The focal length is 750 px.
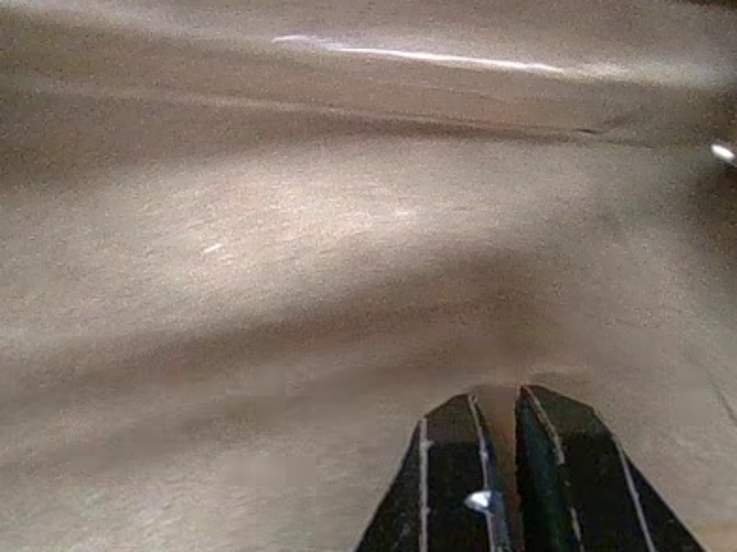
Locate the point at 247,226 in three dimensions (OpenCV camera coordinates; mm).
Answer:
(-18, -7, 112)

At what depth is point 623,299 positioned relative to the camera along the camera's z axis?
4.63 inches

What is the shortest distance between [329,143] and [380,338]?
0.116 feet

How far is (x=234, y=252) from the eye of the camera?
109 millimetres

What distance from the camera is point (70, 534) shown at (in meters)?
0.084

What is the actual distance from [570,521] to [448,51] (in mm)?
79

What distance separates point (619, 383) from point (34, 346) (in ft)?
0.265

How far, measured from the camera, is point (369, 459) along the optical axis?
0.311ft

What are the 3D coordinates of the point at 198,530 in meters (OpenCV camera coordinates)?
(-0.020, 0.030, 0.086)

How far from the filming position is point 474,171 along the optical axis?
12.5 cm

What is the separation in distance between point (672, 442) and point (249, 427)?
60 millimetres

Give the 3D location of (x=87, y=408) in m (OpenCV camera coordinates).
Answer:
(-0.035, 0.017, 0.093)

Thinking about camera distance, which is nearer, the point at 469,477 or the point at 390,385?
the point at 469,477

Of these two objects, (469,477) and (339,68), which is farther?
(339,68)

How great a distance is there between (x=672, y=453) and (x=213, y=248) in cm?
7.2

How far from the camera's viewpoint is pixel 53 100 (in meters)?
0.115

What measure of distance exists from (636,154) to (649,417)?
0.172ft

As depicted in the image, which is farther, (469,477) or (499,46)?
(499,46)

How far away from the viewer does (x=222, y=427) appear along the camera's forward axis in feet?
0.311

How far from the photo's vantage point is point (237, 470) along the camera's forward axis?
3.58 inches

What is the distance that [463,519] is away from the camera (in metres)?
0.068
